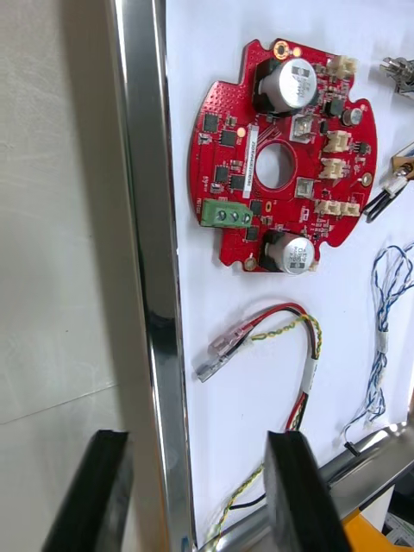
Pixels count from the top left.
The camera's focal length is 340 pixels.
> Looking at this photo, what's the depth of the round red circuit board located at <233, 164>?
Estimated at 13cm.
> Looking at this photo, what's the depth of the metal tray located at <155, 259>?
Estimated at 11cm.
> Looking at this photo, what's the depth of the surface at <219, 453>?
Estimated at 20cm.
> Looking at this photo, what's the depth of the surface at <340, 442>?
Estimated at 27cm.
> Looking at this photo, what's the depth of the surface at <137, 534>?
Estimated at 18cm.
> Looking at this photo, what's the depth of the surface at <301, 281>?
Estimated at 18cm.
